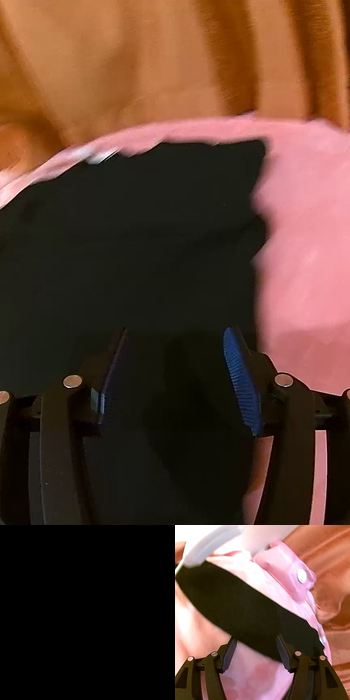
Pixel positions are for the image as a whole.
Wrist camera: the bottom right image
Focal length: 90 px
1. depth from camera for the round silver snap at 301,576
Approximately 10.8 inches
2. Of the spot at 236,572 and the spot at 225,583, is the latter farther from the camera? Write 1 for yes and 0 for no.
0
3. What depth would a depth sensor at the camera report for the spot at 240,580?
Approximately 5.9 inches
